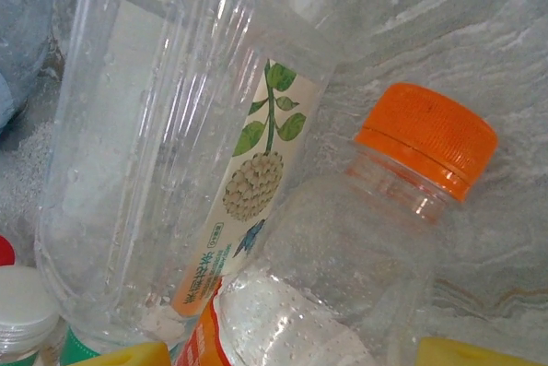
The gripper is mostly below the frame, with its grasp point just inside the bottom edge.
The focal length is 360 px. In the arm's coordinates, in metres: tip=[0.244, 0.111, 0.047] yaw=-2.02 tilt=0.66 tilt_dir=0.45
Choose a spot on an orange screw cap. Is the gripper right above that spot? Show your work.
Orange screw cap: pixel (428, 136)
Where the gripper would land: (293, 357)
Error right in the picture ≈ 0.033 m
Error up in the picture ≈ 0.054 m
Picture right, in the arm's axes = (cos(yaw), sin(yaw)) = (cos(-2.02), sin(-2.02)) = (-0.434, -0.901)
Picture up, in the arm's axes = (-sin(yaw), cos(yaw)) = (0.901, -0.434)
Move = error right · picture right + error up · picture up = 0.033 · (-0.434, -0.901) + 0.054 · (0.901, -0.434) = (0.034, -0.053) m
Target = tip + move = (0.244, 0.111) + (0.034, -0.053) = (0.278, 0.058) m
Distance to move = √(0.034² + (-0.053)²) = 0.063 m
Lined up (within 0.02 m)? 0.063 ≥ 0.02, so no
